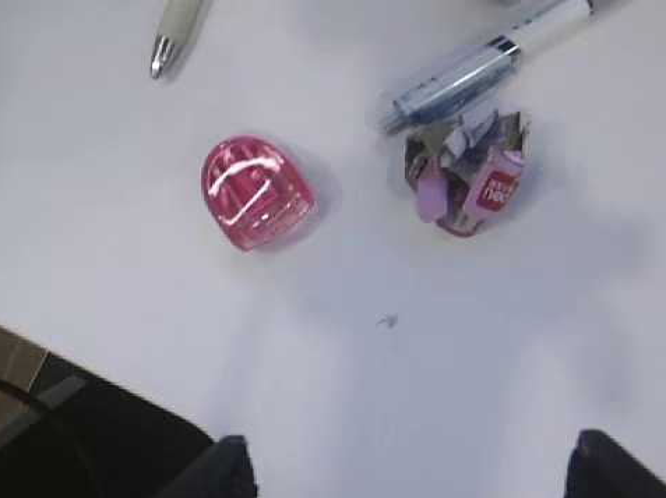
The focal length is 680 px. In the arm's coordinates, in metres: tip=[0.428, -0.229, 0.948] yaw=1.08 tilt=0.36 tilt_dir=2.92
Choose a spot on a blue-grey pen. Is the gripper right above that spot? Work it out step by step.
Blue-grey pen: at (475, 76)
Going straight down, the gripper lands at: (436, 340)
Offset right in the picture ≈ 0.015 m
Offset up in the picture ≈ 0.104 m
Picture right, in the arm's axes = (cos(yaw), sin(yaw)) = (cos(1.08), sin(1.08)) = (0.471, 0.882)
Picture up, in the arm's axes = (-sin(yaw), cos(yaw)) = (-0.882, 0.471)
Move = offset right × picture right + offset up × picture up = 0.015 × (0.471, 0.882) + 0.104 × (-0.882, 0.471) = (-0.085, 0.062) m
Goal = tip + move = (0.428, -0.229) + (-0.085, 0.062) = (0.343, -0.167) m
Distance to move = √((-0.085)² + 0.062²) = 0.105 m
Lined up (within 0.02 m)? 0.105 ≥ 0.02, so no
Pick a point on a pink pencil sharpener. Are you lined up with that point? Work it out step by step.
Pink pencil sharpener: at (256, 189)
Going straight down, the gripper lands at: (436, 340)
Offset right in the picture ≈ -0.070 m
Offset up in the picture ≈ 0.060 m
Picture right, in the arm's axes = (cos(yaw), sin(yaw)) = (cos(1.08), sin(1.08)) = (0.471, 0.882)
Picture up, in the arm's axes = (-sin(yaw), cos(yaw)) = (-0.882, 0.471)
Move = offset right × picture right + offset up × picture up = -0.070 × (0.471, 0.882) + 0.060 × (-0.882, 0.471) = (-0.086, -0.033) m
Goal = tip + move = (0.428, -0.229) + (-0.086, -0.033) = (0.342, -0.262) m
Distance to move = √((-0.086)² + (-0.033)²) = 0.092 m
Lined up (within 0.02 m)? 0.092 ≥ 0.02, so no
